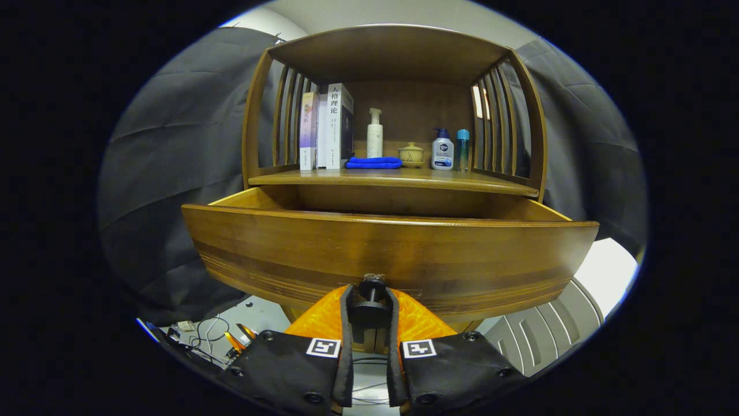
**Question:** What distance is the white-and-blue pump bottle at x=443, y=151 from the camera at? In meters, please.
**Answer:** Estimated at 0.473 m.

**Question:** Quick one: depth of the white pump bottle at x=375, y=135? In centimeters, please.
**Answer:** Around 46.7 cm.

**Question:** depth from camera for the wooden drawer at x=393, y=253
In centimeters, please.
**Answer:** It's 13.8 cm away.

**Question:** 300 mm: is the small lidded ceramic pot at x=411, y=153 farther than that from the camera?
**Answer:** Yes.

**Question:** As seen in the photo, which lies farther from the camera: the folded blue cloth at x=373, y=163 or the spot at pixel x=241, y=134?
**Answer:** The spot at pixel x=241, y=134 is deeper.

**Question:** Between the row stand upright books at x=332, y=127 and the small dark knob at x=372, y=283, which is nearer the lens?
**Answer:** Pretty sure it's the small dark knob.

